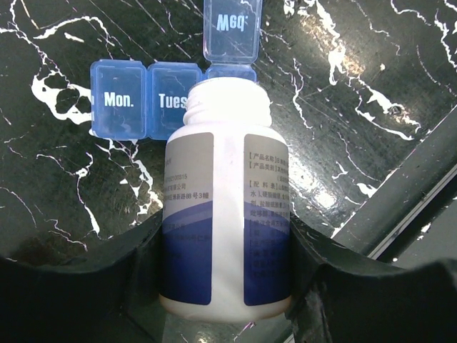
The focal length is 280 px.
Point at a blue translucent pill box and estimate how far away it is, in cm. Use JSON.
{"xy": [138, 103], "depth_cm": 14.2}
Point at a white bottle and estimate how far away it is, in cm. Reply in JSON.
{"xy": [226, 267], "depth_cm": 8.7}
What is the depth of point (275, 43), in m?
0.164
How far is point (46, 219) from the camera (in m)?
0.170
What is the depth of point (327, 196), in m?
0.179
